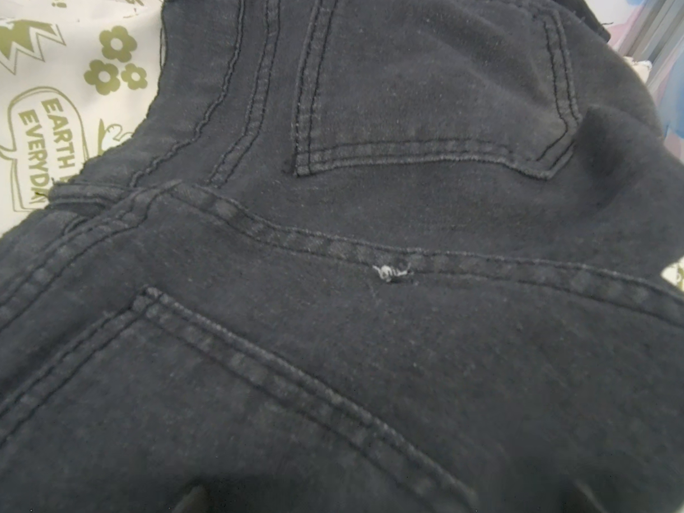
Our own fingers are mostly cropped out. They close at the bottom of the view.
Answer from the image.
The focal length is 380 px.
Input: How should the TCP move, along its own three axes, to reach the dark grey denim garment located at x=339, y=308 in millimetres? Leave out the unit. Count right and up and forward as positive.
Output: [-13, 31, 40]
